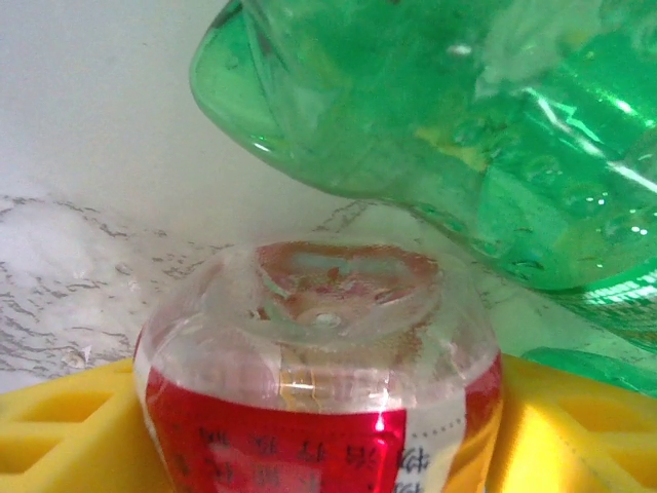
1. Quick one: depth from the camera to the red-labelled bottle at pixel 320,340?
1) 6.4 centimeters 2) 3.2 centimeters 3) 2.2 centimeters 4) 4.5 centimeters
1) 6.4 centimeters
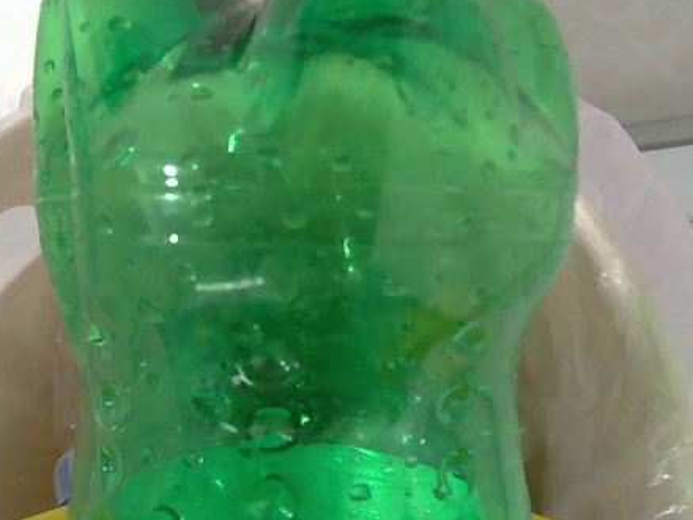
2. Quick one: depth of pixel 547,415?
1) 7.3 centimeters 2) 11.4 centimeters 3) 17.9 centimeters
3) 17.9 centimeters
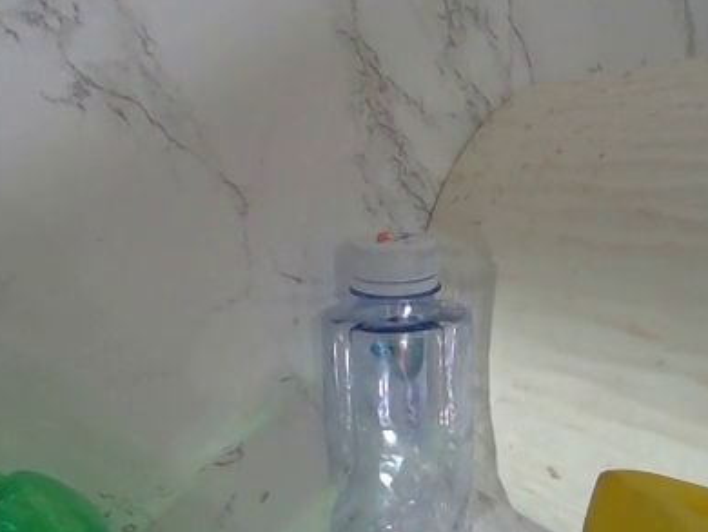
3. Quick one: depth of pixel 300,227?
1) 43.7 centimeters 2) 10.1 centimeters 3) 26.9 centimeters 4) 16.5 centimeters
3) 26.9 centimeters
